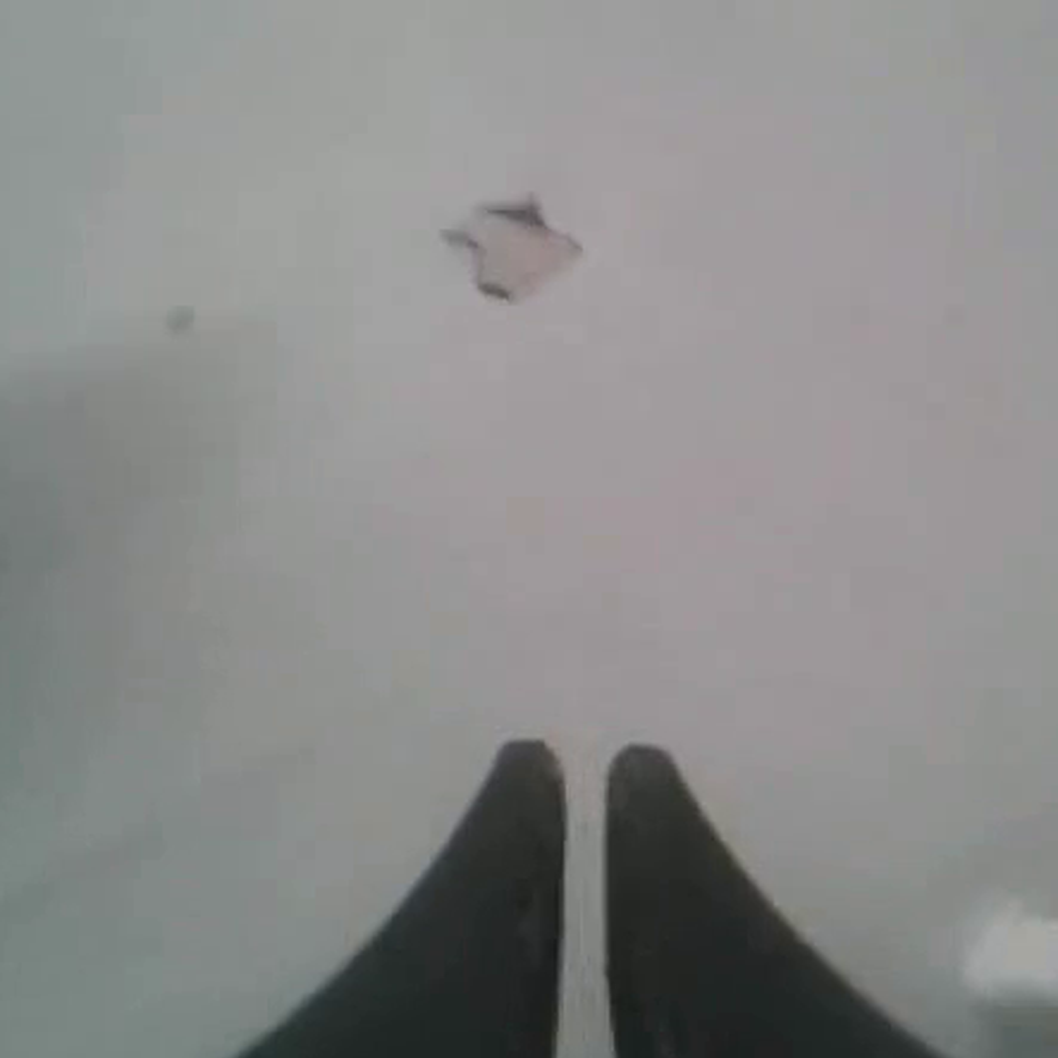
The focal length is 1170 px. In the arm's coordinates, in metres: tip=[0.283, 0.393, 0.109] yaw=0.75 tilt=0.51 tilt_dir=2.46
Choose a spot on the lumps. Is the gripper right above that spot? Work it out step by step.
Lumps: pixel (1030, 963)
Spot straight below the gripper: (607, 772)
Error right in the picture ≈ 0.075 m
Error up in the picture ≈ -0.030 m
Picture right, in the arm's axes = (cos(yaw), sin(yaw)) = (cos(0.75), sin(0.75)) = (0.732, 0.682)
Picture up, in the arm's axes = (-sin(yaw), cos(yaw)) = (-0.682, 0.732)
Move = error right × picture right + error up × picture up = 0.075 × (0.732, 0.682) + (-0.030) × (-0.682, 0.732) = (0.075, 0.029) m
Goal = tip + move = (0.283, 0.393) + (0.075, 0.029) = (0.358, 0.422) m
Length of the move = √(0.075² + 0.029²) = 0.080 m
Lined up (within 0.02 m)? 0.080 ≥ 0.02, so no
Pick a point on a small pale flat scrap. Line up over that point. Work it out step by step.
Small pale flat scrap: pixel (514, 247)
Spot straight below the gripper: (607, 772)
Error right in the picture ≈ -0.020 m
Error up in the picture ≈ 0.103 m
Picture right, in the arm's axes = (cos(yaw), sin(yaw)) = (cos(0.75), sin(0.75)) = (0.732, 0.682)
Picture up, in the arm's axes = (-sin(yaw), cos(yaw)) = (-0.682, 0.732)
Move = error right × picture right + error up × picture up = -0.020 × (0.732, 0.682) + 0.103 × (-0.682, 0.732) = (-0.085, 0.062) m
Goal = tip + move = (0.283, 0.393) + (-0.085, 0.062) = (0.198, 0.455) m
Length of the move = √((-0.085)² + 0.062²) = 0.105 m
Lined up to begin with (within 0.02 m)? 0.105 ≥ 0.02, so no
